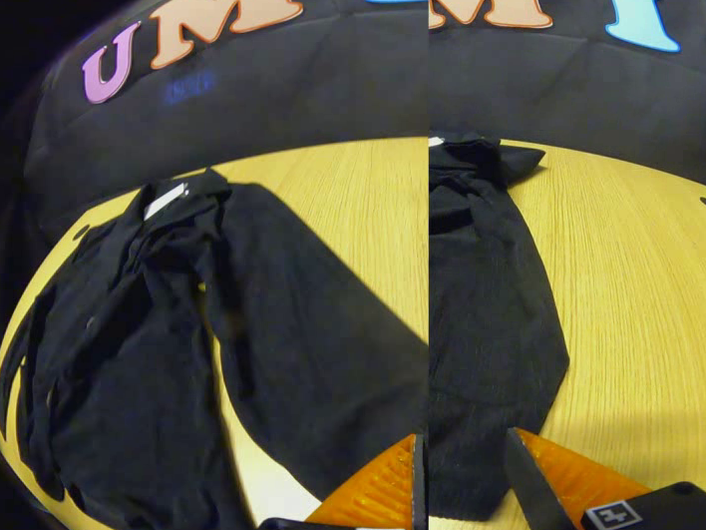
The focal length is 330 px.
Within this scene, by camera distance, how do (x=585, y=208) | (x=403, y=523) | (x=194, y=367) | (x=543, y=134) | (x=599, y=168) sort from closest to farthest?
1. (x=403, y=523)
2. (x=194, y=367)
3. (x=585, y=208)
4. (x=599, y=168)
5. (x=543, y=134)

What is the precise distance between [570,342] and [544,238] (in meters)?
0.146

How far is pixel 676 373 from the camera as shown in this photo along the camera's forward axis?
0.142 metres

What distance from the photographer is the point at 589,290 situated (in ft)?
0.754

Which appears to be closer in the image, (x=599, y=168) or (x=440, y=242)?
(x=440, y=242)

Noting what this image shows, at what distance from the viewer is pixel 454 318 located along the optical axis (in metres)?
0.224

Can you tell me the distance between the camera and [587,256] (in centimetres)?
26.6

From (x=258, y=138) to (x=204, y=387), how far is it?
0.793 m

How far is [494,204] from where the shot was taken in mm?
303

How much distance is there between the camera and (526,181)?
0.399 meters

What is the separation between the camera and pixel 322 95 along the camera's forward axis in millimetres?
722

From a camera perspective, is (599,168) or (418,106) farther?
(418,106)

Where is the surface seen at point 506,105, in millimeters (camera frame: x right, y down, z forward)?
(291, -407, 575)

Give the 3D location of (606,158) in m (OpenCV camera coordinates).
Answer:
(0.468, -0.275, 0.478)

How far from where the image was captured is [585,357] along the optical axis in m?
0.182

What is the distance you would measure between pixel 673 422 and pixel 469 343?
17.2cm

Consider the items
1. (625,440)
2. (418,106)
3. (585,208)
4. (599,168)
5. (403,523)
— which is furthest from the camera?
(418,106)

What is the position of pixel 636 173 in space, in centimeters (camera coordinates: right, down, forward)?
(49.7, -23.5, 42.4)

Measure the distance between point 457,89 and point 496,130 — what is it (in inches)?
5.41

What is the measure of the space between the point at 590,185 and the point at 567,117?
0.827 ft

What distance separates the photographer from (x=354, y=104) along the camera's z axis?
2.374 ft

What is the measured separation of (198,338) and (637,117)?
79.2 cm

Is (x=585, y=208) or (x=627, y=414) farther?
(x=585, y=208)
